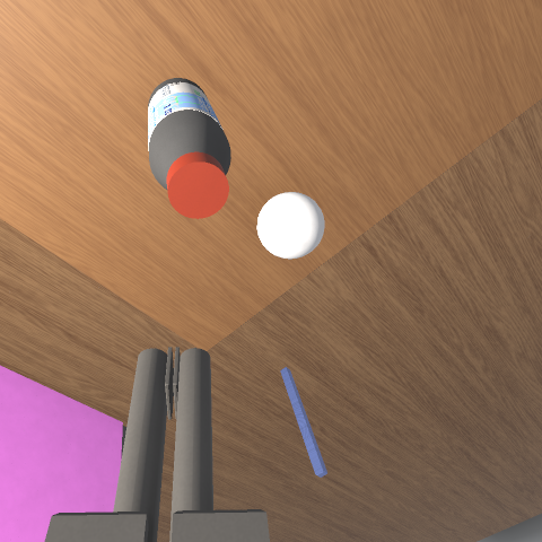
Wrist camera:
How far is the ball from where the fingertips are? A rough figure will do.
approx. 0.22 meters

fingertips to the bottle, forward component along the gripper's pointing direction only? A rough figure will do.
approx. 0.12 meters

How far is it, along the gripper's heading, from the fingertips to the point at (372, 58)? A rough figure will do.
approx. 0.26 meters

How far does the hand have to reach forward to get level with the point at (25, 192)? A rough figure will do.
approx. 0.22 meters

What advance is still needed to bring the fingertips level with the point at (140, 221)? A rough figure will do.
approx. 0.23 meters

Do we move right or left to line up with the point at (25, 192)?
left

